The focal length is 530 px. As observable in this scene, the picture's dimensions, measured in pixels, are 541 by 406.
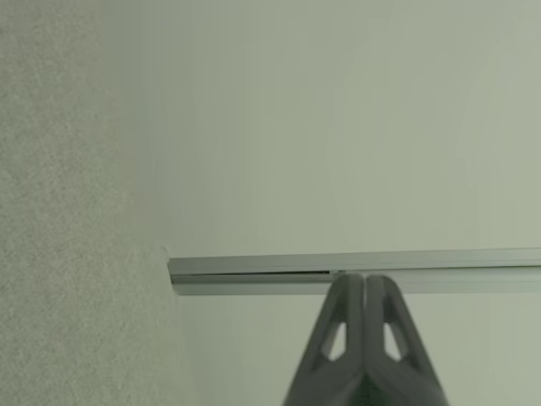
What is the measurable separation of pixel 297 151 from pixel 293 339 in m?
0.30

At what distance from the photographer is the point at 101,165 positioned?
35.4cm

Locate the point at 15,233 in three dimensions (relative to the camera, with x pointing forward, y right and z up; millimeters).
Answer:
(262, -111, -14)

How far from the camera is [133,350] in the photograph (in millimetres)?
366

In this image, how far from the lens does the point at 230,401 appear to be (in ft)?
2.92

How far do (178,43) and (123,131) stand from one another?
33.6 cm

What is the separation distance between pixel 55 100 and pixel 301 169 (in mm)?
439

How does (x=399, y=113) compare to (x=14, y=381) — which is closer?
(x=14, y=381)

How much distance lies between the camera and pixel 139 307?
0.39m

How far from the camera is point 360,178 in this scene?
2.332ft

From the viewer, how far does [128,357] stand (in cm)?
35.5

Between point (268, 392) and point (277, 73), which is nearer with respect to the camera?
point (277, 73)

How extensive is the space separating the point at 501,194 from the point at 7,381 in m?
0.61

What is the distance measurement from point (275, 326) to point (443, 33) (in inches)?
18.91

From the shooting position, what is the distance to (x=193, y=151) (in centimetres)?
74.0

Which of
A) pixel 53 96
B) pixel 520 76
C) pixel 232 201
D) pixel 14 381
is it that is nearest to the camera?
pixel 14 381

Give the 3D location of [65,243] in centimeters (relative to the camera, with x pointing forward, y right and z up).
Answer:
(30.0, -10.3, -2.1)

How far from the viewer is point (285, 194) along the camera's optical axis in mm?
740

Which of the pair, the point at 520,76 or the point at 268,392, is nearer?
the point at 520,76

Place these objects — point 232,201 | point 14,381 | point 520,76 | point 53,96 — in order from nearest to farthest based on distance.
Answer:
point 14,381 < point 53,96 < point 520,76 < point 232,201

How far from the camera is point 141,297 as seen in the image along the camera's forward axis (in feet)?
1.29

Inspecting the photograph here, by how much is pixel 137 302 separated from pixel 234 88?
15.09 inches

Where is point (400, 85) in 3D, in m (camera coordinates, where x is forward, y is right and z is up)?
(0.657, 0.162, 0.148)
